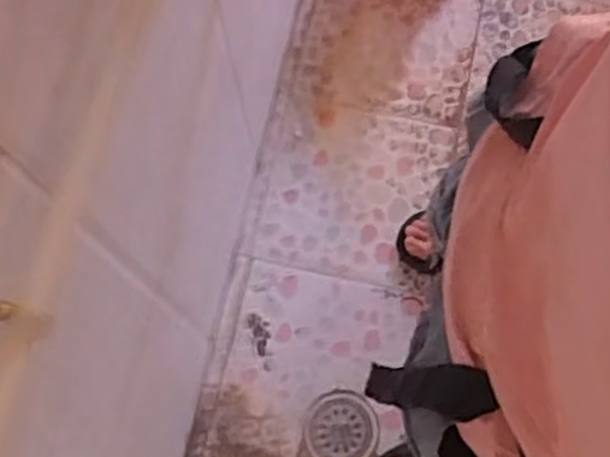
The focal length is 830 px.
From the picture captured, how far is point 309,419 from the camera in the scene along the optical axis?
4.236 ft

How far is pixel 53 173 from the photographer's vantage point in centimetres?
53.7

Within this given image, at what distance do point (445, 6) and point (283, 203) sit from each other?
466 millimetres

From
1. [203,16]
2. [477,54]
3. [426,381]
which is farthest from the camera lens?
[477,54]

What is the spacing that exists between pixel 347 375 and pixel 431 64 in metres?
0.547

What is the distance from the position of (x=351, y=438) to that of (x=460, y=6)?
760 millimetres

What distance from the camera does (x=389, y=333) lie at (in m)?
1.305

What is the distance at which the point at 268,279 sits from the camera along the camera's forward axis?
134.4 centimetres

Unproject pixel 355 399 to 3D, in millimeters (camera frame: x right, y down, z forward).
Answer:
(79, 260, 1296)

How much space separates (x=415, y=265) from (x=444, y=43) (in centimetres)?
40.2

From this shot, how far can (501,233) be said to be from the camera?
452 mm

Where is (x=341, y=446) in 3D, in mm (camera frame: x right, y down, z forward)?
(56, 325, 1281)

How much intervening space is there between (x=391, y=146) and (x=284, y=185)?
193mm

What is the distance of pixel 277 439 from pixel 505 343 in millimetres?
891

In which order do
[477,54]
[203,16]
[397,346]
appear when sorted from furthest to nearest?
[477,54], [397,346], [203,16]

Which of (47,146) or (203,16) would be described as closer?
(47,146)

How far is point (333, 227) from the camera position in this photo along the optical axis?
1359 millimetres

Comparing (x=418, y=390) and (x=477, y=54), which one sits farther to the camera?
(x=477, y=54)

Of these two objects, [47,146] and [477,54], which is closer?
[47,146]

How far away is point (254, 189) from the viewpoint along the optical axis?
1.383 metres

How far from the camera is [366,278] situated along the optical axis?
1344 millimetres

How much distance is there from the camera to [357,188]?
4.501 ft

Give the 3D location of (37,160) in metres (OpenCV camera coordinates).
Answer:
(-0.162, -0.042, 0.514)
